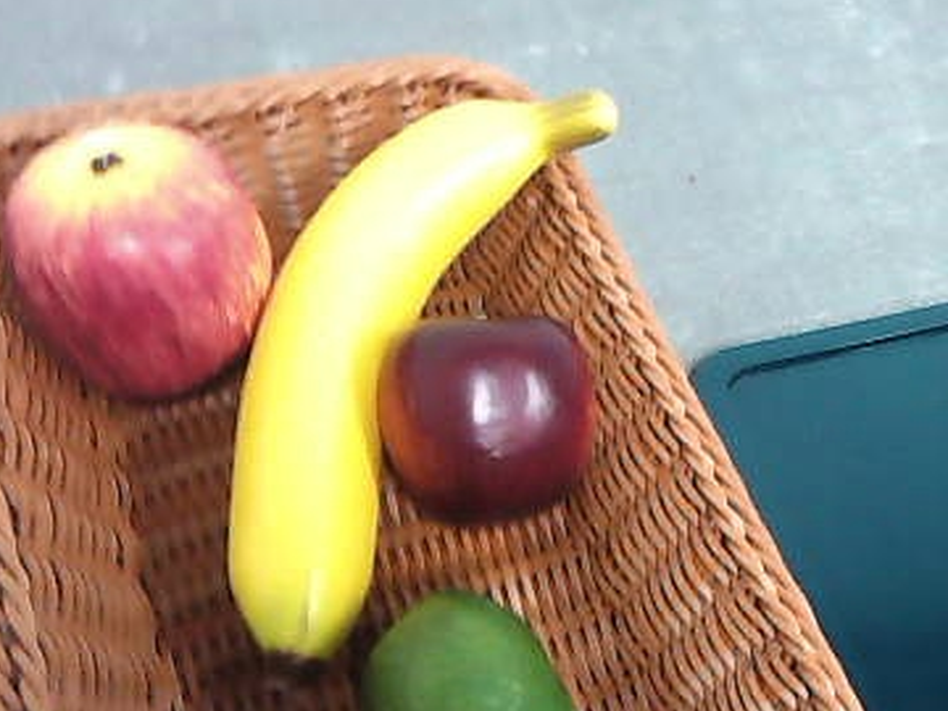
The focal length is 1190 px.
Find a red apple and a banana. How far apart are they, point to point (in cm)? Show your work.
Red apple: pixel (135, 240), depth ≈ 32.1 cm
Banana: pixel (359, 275), depth ≈ 35.0 cm
Offset across the image ≈ 5.3 cm
Depth offset = 35.0 - 32.1 = 2.9 cm
Total distance = √(offset across the image² + depth offset²) = √(5.3² + 2.9²) = 6.0 cm
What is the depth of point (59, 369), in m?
0.355
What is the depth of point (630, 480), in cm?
35.9
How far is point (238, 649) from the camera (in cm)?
33.9
